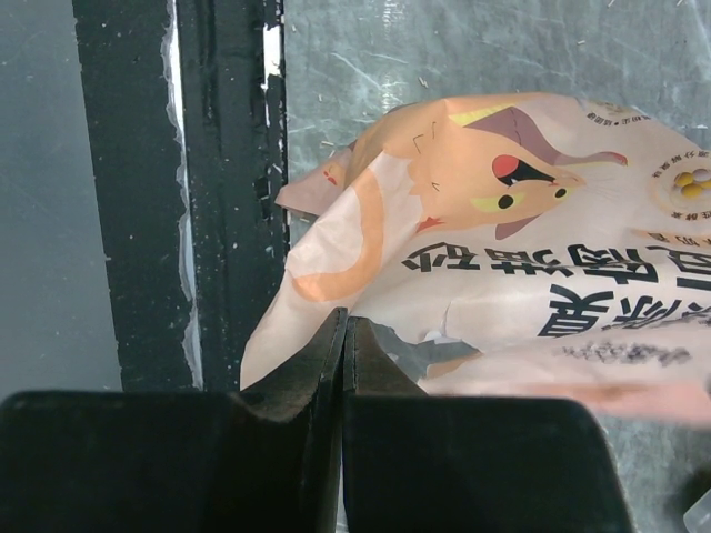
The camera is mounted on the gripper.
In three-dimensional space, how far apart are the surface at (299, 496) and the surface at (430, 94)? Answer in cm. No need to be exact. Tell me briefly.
The distance is about 28 cm.
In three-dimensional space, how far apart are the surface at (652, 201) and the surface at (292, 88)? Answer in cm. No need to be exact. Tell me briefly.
The distance is about 21 cm.
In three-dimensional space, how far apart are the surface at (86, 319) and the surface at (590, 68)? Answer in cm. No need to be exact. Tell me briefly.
The distance is about 39 cm.
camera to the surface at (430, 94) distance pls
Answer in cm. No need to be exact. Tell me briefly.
29 cm or so.
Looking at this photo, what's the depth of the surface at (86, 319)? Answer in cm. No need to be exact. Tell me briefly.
28 cm.
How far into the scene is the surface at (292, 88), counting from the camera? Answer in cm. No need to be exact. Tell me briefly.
Approximately 28 cm.
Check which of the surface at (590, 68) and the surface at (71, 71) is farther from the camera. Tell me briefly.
The surface at (590, 68) is the farther one.
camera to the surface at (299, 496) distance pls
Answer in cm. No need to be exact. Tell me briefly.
6 cm.
